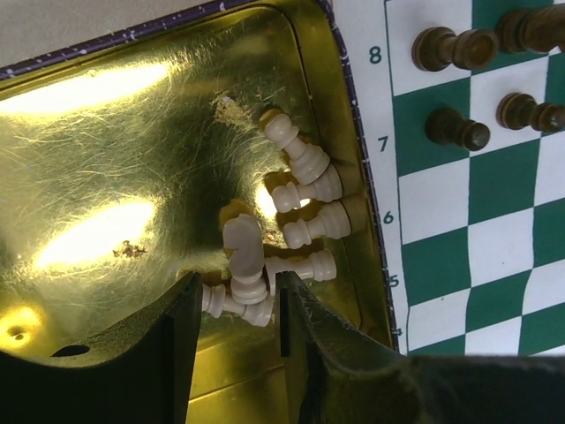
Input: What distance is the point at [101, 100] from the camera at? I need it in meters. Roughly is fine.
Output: 0.14
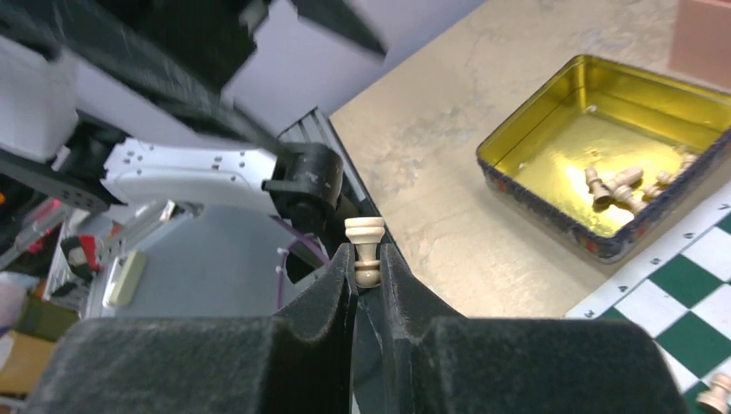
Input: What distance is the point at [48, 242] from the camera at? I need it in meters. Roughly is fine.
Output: 1.32
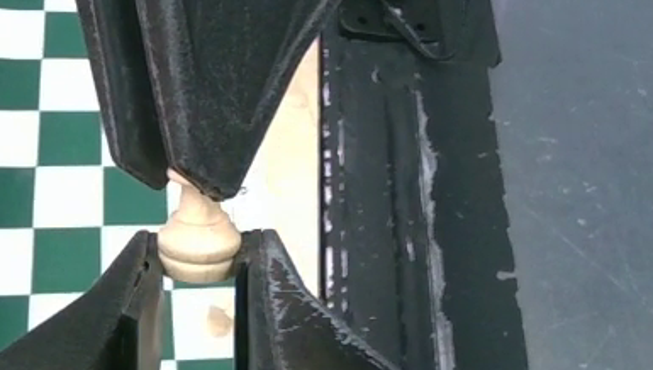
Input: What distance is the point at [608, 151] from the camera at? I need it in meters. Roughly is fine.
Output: 0.49
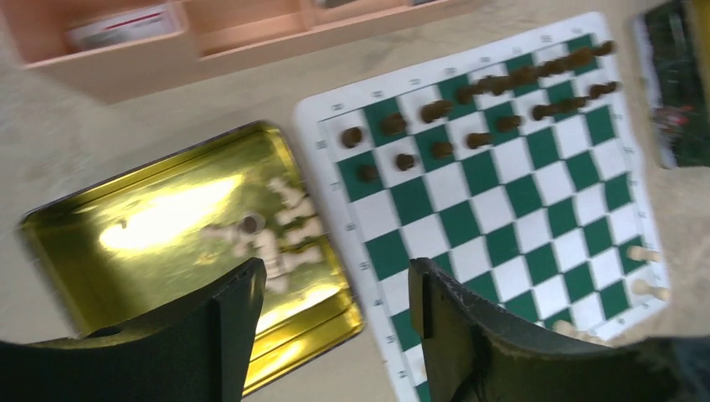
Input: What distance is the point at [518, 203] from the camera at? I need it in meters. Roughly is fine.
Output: 0.35
